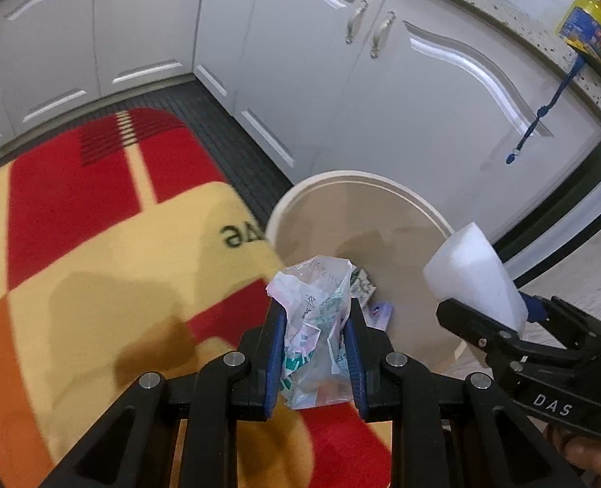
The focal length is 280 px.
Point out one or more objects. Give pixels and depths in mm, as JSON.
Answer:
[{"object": "crumpled plastic wrapper", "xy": [315, 307], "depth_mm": 108}, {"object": "beige bin", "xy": [363, 215], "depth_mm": 407}]

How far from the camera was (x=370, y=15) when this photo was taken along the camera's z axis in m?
0.400

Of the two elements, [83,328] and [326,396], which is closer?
[326,396]

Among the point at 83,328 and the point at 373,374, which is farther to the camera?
the point at 83,328

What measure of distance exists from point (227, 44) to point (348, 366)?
1088 mm

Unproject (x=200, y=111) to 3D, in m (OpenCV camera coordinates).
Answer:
(-0.432, -0.560, 1.046)

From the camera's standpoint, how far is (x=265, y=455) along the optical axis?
117mm

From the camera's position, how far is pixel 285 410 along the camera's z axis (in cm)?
13.3

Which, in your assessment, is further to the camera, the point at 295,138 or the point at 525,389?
the point at 295,138

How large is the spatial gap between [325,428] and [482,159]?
0.456m

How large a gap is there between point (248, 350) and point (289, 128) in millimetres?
771

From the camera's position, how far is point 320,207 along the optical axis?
0.370m

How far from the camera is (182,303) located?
0.495 feet

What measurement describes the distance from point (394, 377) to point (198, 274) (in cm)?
13.0

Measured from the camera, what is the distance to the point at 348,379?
0.099 meters

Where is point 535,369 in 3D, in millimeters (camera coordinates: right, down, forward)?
(99, 54, 78)

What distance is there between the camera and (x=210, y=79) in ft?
3.311

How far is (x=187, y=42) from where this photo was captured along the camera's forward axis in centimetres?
96.3
